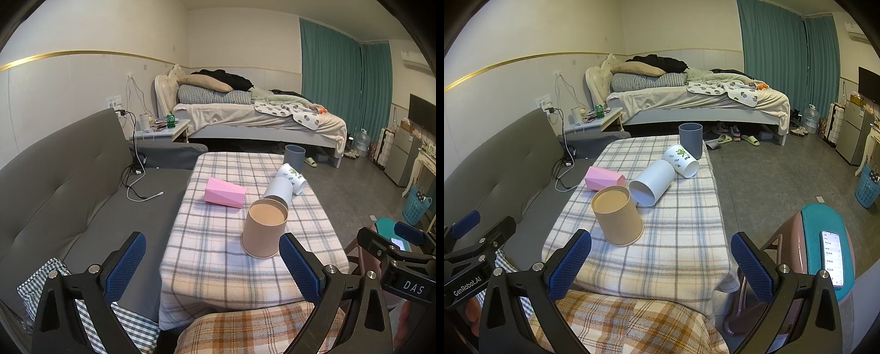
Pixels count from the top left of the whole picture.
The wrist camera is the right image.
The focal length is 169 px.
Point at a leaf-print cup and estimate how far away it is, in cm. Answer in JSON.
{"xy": [682, 161], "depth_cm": 42.1}
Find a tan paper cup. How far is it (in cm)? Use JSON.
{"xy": [618, 218], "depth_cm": 26.6}
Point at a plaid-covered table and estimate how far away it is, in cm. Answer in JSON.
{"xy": [678, 239], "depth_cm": 30.0}
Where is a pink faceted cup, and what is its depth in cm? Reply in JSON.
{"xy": [603, 178], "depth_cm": 40.0}
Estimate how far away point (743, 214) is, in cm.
93.8
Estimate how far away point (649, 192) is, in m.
0.403
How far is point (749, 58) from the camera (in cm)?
208.3
